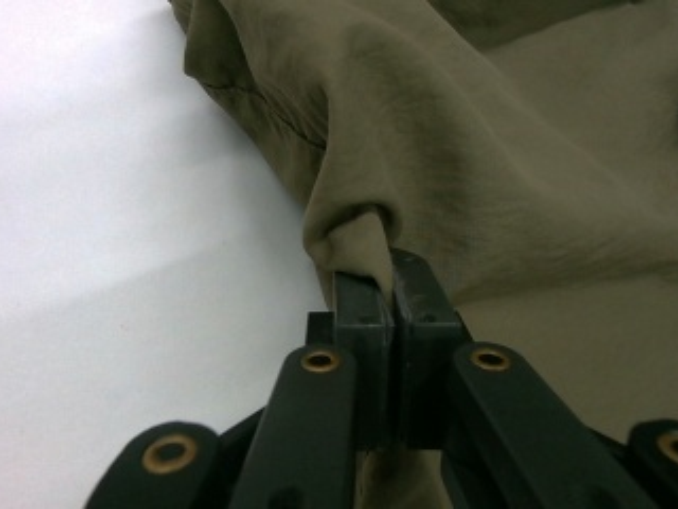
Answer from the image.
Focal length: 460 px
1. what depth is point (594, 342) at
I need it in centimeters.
14.6 centimeters
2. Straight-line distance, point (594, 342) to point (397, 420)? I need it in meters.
0.095 meters
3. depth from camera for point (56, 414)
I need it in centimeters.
11.5 centimeters
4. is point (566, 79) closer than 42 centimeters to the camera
Yep
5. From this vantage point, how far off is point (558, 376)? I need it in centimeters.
13.7 centimeters
